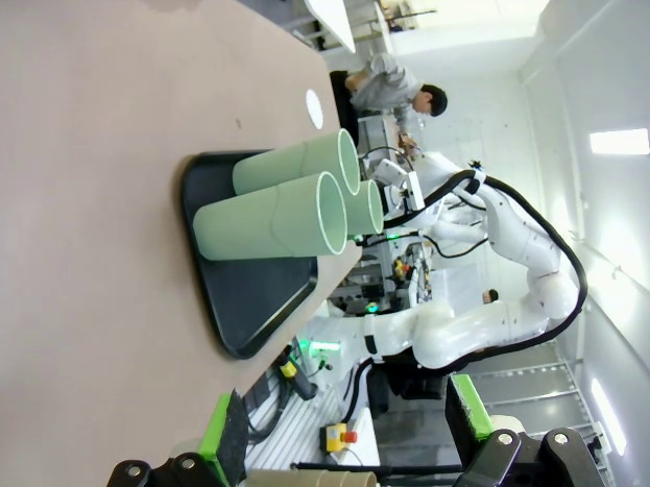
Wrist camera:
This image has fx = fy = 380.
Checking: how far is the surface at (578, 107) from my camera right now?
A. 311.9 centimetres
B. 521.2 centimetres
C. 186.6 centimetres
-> A
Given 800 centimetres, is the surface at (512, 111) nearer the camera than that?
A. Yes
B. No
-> A
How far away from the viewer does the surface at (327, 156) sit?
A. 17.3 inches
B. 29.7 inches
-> A
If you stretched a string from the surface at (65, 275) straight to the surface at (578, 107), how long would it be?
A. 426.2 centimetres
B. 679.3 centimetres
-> A
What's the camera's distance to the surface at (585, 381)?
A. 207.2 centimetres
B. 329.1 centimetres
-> B
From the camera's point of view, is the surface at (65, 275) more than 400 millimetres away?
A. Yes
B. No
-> B
